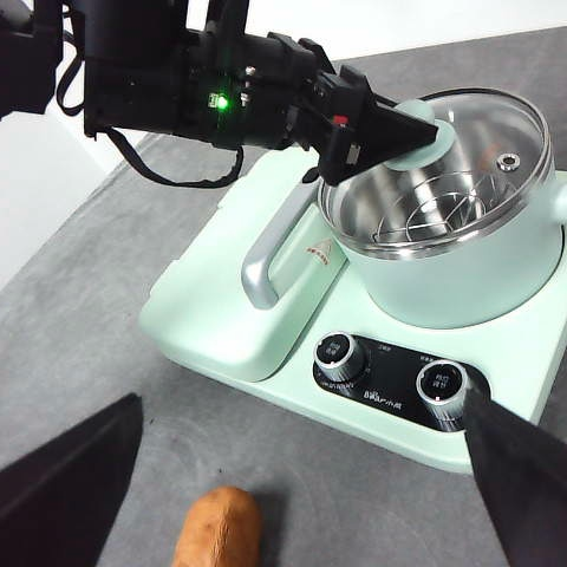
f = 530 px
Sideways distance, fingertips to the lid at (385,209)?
2.3 inches right, more or less.
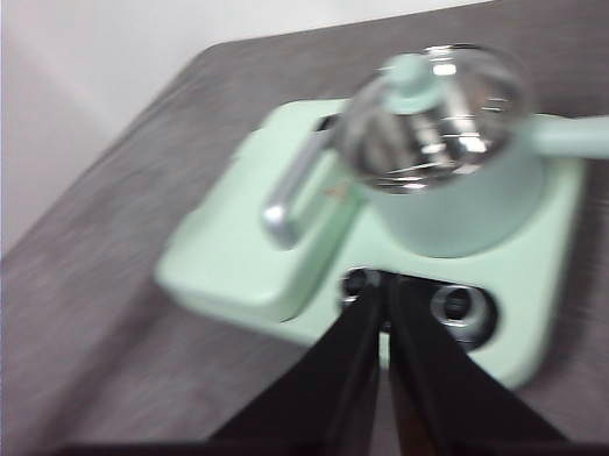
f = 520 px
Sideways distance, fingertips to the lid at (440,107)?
1.7 inches right, more or less.
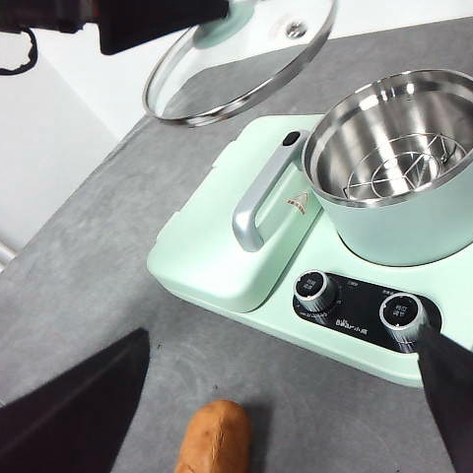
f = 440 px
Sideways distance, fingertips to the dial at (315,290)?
1.1 inches right, more or less.
